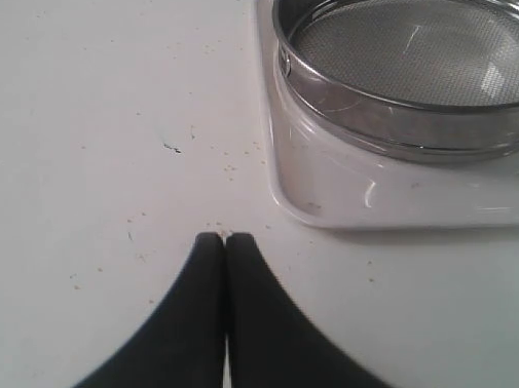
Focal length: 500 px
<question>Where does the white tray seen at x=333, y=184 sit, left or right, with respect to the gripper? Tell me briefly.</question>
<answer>Hmm, right.</answer>
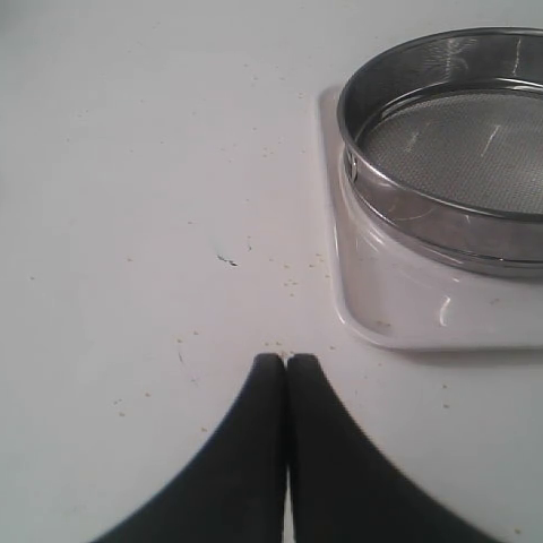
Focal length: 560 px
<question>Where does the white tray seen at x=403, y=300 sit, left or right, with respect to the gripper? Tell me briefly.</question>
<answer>Hmm, right.</answer>
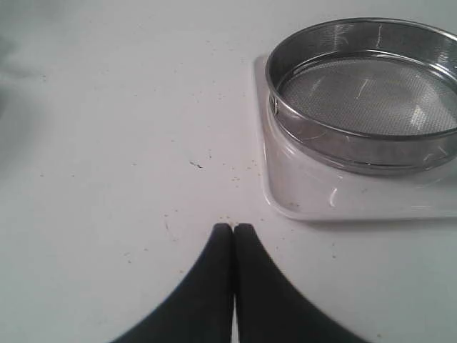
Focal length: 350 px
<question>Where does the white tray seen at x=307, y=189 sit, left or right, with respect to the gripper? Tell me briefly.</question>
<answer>Hmm, right.</answer>
